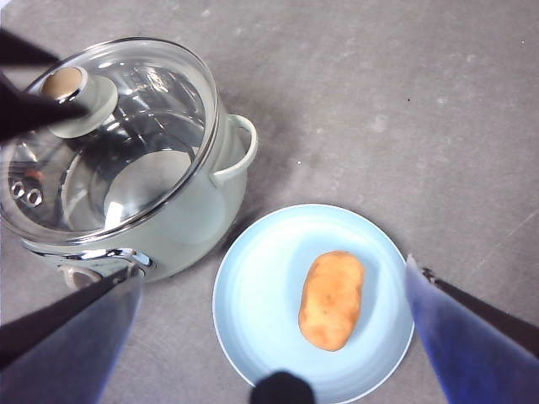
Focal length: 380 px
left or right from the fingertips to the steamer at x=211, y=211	left
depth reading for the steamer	37.7 centimeters
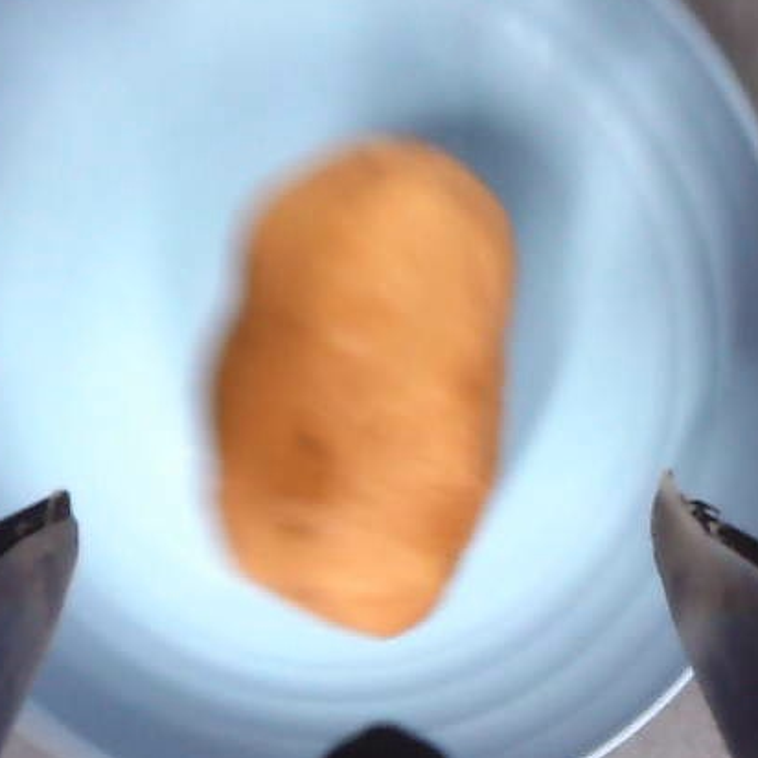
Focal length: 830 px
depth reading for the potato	14.4 centimeters
